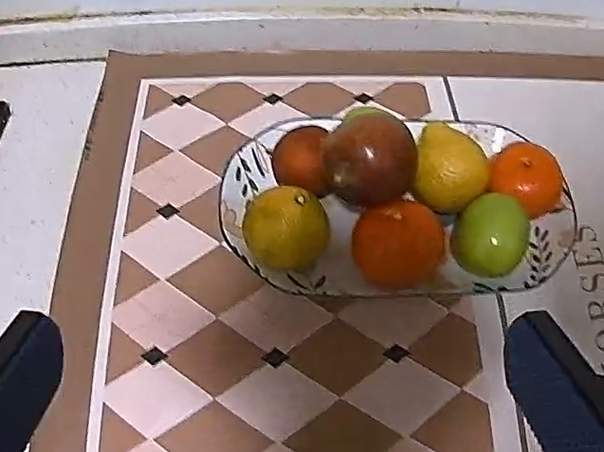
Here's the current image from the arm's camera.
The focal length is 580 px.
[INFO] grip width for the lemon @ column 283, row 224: 2.3 inches
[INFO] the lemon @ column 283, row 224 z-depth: 15.0 inches
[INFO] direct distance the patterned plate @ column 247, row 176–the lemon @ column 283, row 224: 3.3 inches
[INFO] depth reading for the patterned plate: 17.9 inches
